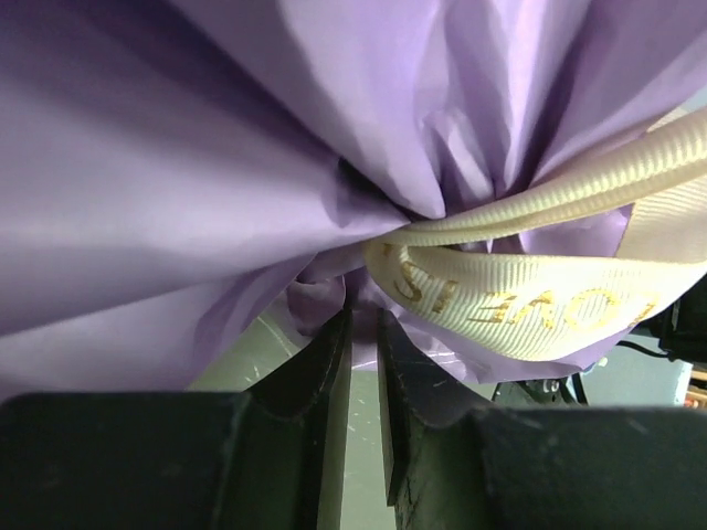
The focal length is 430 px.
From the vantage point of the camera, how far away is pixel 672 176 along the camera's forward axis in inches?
3.34

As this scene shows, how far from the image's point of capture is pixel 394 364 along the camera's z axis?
96 mm

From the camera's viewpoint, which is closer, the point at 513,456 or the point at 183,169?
the point at 513,456

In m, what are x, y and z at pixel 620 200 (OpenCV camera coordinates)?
(0.054, -0.013, 0.088)

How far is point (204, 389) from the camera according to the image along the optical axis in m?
0.151

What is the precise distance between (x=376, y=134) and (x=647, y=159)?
0.054 metres

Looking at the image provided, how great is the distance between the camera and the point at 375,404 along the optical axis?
0.211 m

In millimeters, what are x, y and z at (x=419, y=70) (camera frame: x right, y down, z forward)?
(11, -37, 81)

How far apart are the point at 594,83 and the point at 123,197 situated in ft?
0.311

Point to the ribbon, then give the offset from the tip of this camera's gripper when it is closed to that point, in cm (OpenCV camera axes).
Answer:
(519, 304), offset (3.7, -1.0, -4.7)

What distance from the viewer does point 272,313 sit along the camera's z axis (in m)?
0.163

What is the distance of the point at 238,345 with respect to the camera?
0.516 ft

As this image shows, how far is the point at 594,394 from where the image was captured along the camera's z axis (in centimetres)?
41.4

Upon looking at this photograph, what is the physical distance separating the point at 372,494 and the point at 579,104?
7.84 inches

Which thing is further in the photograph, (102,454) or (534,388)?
(534,388)

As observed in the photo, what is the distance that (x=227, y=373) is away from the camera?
15.5 centimetres

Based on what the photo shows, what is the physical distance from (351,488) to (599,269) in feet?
0.529

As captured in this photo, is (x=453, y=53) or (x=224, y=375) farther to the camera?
(x=224, y=375)
